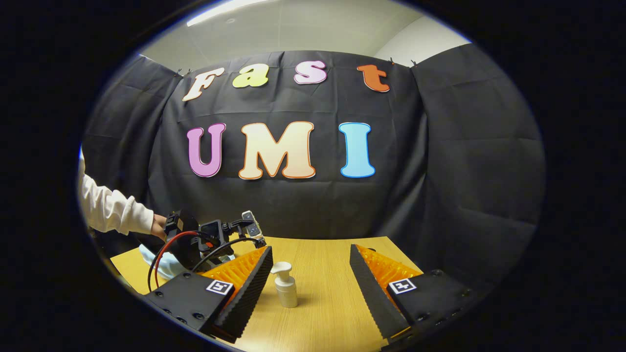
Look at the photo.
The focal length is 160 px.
From the viewpoint of this photo, the point at [332, 98] is 733 millimetres away.
Seen from the camera, the point at [277, 228] lies at a depth of 716 millimetres.
The camera is separated from the point at [216, 135] by 704 millimetres.
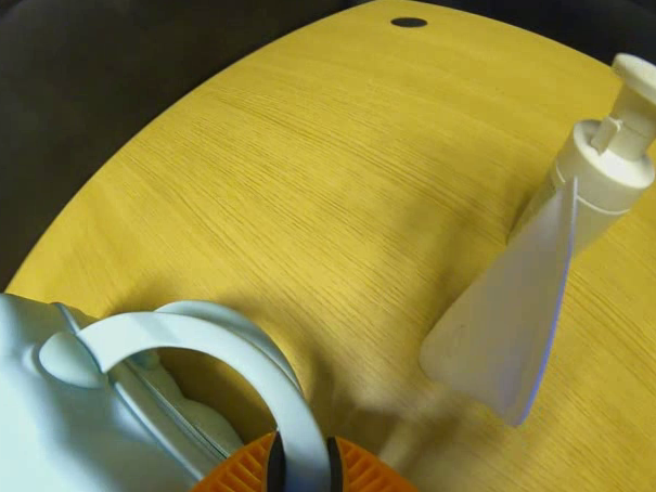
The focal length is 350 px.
From the viewpoint of this photo, the point at [185, 253] is 276 millimetres away.
Seen from the camera, the point at [382, 336] lies at a depth of 211 millimetres.
The camera is separated from the point at [419, 375] by 195 millimetres.
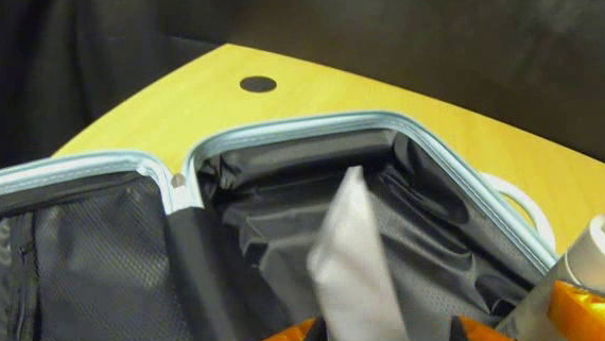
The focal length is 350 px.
From the viewpoint of this photo, the point at [581, 66] is 397 millimetres away.
Seen from the camera, the point at [222, 54] lies at a depth of 600 millimetres.
The camera is separated from the point at [408, 1] by 456 millimetres.
